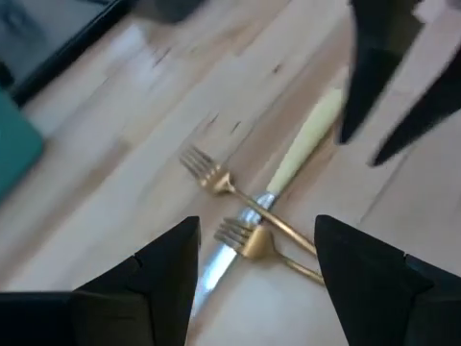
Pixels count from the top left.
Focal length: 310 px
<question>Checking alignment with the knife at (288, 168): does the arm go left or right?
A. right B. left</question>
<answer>A</answer>
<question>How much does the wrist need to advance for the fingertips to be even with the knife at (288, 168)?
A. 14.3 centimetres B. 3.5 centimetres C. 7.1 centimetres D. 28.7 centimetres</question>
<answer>A</answer>
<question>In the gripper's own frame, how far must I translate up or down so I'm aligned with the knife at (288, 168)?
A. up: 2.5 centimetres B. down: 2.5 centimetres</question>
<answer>B</answer>
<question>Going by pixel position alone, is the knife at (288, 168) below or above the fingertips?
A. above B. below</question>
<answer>A</answer>
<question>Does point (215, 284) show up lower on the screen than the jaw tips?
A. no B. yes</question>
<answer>B</answer>
